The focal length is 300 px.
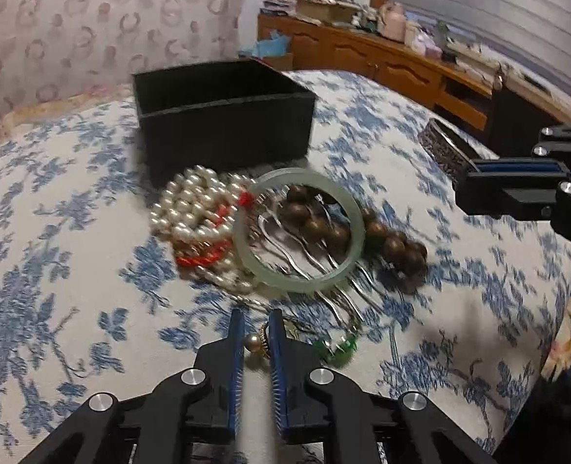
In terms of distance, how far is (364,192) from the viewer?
0.223m

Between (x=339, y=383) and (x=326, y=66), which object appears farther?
(x=326, y=66)

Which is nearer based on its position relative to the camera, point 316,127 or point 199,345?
point 199,345

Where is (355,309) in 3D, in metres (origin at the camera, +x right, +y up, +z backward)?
(0.036, -0.039, -0.149)

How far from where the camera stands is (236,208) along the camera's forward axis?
158 mm

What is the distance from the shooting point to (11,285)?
0.125 m

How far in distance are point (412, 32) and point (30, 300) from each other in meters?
1.844

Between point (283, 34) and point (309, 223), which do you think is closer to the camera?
point (309, 223)

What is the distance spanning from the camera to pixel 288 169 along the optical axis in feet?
0.575

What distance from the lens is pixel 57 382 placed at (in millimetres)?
96

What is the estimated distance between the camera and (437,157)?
116mm

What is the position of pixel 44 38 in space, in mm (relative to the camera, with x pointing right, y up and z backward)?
(-1426, 1230, -1091)

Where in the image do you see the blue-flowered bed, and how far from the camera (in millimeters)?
(12, 283), 126 millimeters

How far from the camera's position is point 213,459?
90mm

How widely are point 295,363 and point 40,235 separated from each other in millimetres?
189

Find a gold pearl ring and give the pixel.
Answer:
(258, 342)

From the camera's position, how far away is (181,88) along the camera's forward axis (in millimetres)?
264

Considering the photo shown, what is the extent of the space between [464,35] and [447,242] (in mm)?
1815

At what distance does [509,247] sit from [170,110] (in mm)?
278
